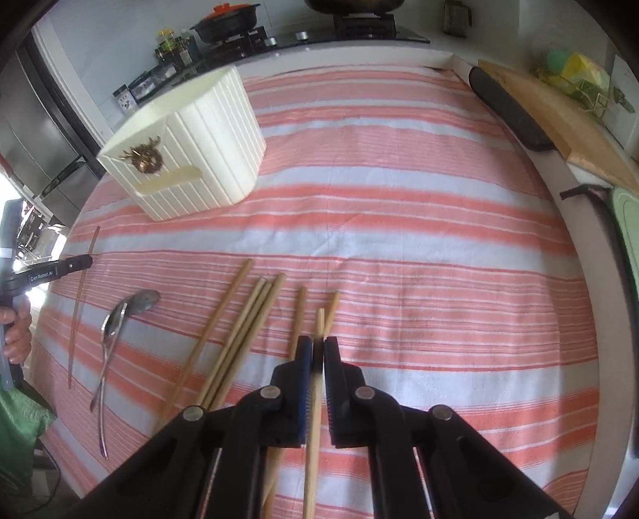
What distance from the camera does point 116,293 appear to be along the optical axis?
9.20 inches

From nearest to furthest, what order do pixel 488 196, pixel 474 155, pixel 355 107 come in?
1. pixel 488 196
2. pixel 474 155
3. pixel 355 107

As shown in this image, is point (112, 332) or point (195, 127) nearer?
point (195, 127)

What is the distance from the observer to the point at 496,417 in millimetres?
117

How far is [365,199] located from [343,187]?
0.026m

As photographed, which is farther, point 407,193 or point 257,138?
point 257,138

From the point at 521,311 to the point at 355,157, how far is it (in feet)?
0.731

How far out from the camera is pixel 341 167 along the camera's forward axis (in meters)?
0.253

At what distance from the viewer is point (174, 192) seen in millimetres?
235

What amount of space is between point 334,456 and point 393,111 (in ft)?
1.321

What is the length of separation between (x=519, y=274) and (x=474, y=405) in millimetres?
116

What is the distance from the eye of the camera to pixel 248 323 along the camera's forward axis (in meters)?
0.187

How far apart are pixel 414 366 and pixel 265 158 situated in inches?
10.90

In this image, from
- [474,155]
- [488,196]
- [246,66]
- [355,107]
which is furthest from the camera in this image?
[246,66]

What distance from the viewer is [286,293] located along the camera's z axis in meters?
0.197

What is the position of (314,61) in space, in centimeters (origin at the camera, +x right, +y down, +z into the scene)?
(-0.9, -46.0, 44.7)

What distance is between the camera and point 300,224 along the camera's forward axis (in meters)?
0.228

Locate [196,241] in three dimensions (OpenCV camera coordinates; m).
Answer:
(-0.130, -0.021, 0.243)

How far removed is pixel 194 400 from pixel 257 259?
0.135 meters

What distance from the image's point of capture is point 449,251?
19.0cm

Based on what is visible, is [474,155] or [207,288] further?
[474,155]

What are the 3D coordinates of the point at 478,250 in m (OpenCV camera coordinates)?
(0.137, -0.010, 0.185)

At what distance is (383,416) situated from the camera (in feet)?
0.194
